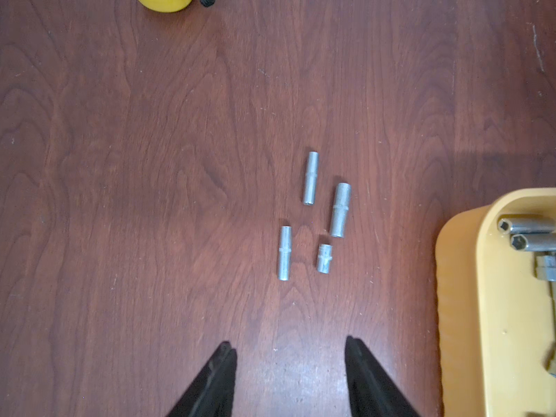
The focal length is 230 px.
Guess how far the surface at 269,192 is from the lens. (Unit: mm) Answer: roughly 230 mm
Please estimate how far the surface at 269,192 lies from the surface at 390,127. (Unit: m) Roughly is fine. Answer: roughly 0.14 m
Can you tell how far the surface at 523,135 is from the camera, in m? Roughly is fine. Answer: roughly 0.24 m
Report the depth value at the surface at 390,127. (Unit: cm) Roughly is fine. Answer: roughly 24 cm
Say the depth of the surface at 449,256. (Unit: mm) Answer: roughly 193 mm
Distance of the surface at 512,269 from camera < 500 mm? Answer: yes
